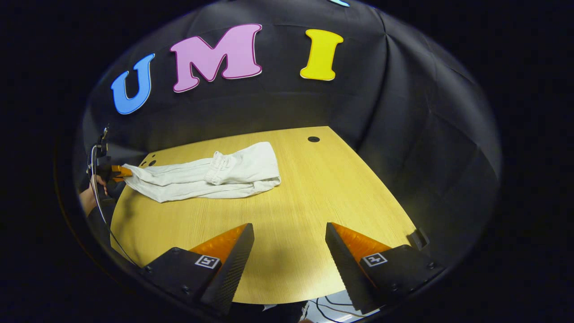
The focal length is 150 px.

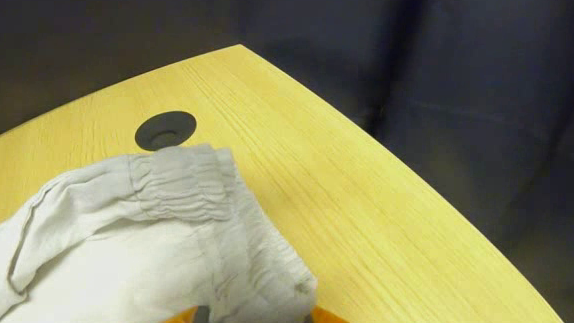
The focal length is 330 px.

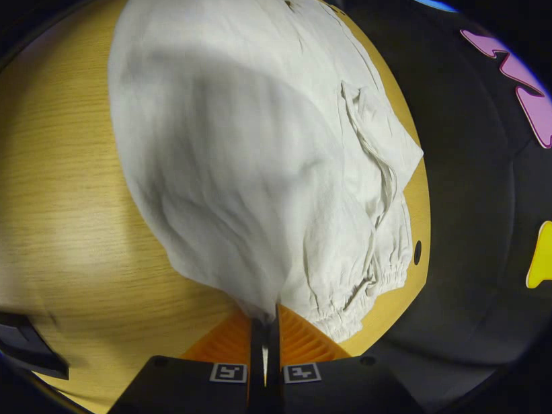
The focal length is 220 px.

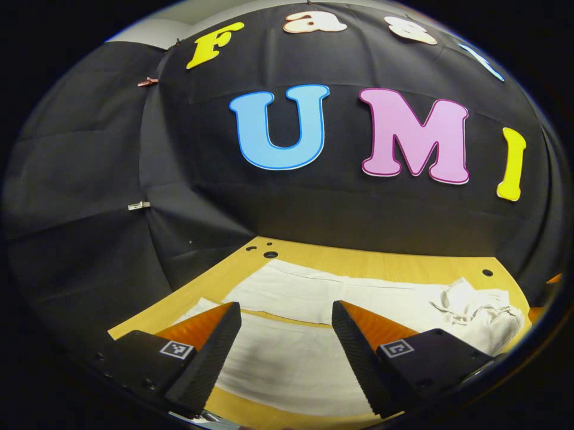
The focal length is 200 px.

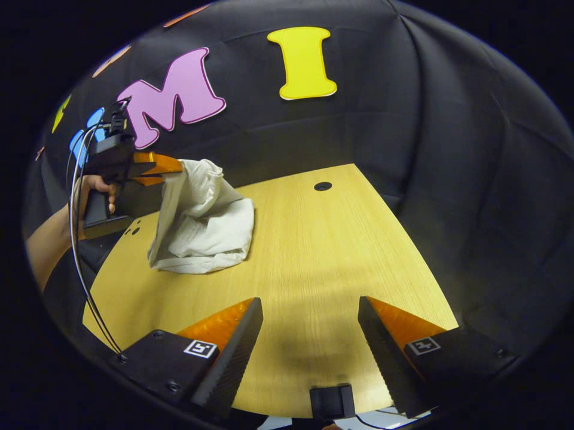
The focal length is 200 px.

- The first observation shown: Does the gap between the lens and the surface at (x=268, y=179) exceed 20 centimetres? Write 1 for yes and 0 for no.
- 1
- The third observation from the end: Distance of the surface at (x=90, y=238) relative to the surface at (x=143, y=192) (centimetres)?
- It's about 4.3 centimetres.
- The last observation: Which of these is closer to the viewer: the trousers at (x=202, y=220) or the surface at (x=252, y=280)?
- The surface at (x=252, y=280) is in front.
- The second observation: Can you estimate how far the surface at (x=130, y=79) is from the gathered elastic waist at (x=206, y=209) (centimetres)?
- 26.2 centimetres or so.
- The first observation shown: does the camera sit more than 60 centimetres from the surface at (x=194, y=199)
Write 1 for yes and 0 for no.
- 0
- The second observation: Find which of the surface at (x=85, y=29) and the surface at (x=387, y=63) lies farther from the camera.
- I'd go with the surface at (x=387, y=63).
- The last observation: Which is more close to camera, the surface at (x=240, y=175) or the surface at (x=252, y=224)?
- The surface at (x=252, y=224).
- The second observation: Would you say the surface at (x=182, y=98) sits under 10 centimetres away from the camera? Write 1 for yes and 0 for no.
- 0
